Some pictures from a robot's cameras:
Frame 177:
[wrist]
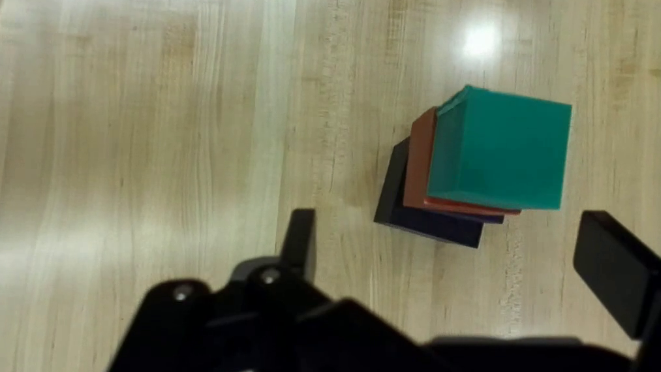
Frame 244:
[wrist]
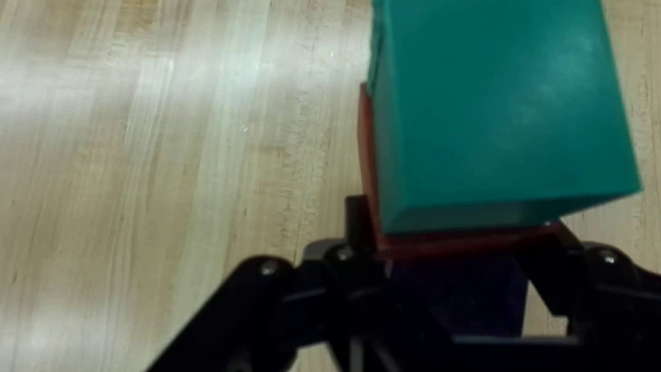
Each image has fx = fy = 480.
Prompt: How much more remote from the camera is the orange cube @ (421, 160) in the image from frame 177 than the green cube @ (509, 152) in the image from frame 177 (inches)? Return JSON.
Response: {"value_in": 2.3}

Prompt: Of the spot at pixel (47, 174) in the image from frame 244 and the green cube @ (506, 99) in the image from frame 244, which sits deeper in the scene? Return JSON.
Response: {"value": "spot at pixel (47, 174) in the image from frame 244"}

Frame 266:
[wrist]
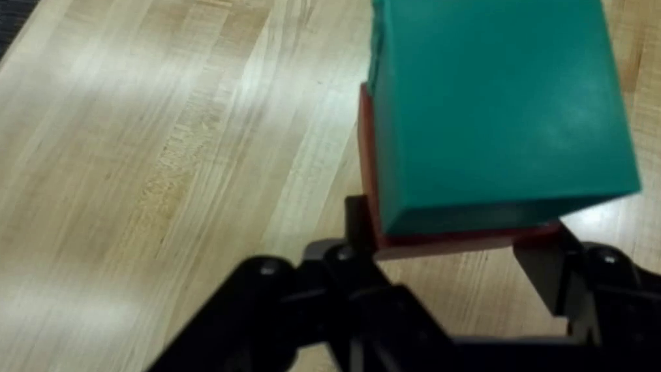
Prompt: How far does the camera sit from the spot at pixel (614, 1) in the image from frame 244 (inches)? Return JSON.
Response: {"value_in": 12.8}

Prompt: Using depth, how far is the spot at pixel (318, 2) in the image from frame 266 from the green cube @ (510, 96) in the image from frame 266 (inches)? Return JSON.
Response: {"value_in": 10.1}

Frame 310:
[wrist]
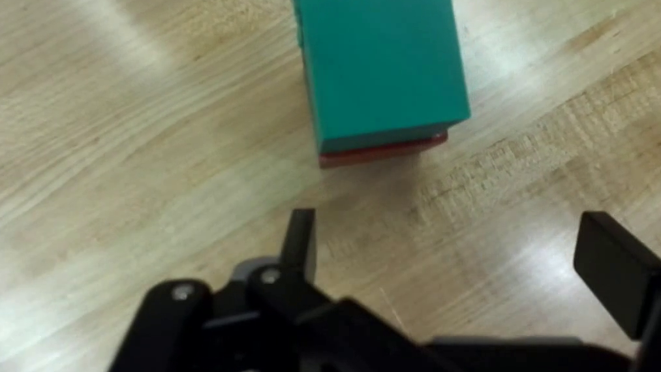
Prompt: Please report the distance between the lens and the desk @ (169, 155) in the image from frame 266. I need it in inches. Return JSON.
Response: {"value_in": 11.5}

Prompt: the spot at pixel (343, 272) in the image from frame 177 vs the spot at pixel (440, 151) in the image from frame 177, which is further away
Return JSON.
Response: {"value": "spot at pixel (343, 272) in the image from frame 177"}

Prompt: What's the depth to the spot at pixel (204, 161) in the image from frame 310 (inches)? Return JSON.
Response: {"value_in": 9.1}

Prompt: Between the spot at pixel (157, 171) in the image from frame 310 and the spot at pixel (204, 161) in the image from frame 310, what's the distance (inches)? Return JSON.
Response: {"value_in": 0.9}

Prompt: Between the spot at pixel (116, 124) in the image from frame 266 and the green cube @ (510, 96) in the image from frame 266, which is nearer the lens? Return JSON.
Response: {"value": "green cube @ (510, 96) in the image from frame 266"}

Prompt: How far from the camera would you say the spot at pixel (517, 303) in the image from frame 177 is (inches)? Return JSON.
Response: {"value_in": 15.9}

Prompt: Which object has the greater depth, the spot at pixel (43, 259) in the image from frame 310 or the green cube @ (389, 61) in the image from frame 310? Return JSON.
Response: {"value": "spot at pixel (43, 259) in the image from frame 310"}

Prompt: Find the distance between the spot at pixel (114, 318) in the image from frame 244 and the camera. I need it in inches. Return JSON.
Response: {"value_in": 11.6}

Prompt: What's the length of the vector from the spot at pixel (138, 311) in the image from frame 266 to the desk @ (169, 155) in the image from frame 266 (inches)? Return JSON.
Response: {"value_in": 3.6}

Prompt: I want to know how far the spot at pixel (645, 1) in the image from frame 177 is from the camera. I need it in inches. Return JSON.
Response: {"value_in": 16.7}

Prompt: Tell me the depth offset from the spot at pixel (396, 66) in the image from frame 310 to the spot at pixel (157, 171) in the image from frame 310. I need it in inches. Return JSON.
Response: {"value_in": 3.6}

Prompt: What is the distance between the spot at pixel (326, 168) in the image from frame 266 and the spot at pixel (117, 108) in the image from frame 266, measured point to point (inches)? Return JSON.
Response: {"value_in": 5.4}

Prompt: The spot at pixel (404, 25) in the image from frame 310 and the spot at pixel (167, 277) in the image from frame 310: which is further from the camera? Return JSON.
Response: {"value": "spot at pixel (167, 277) in the image from frame 310"}

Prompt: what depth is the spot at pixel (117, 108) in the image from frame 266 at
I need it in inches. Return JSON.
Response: {"value_in": 12.0}

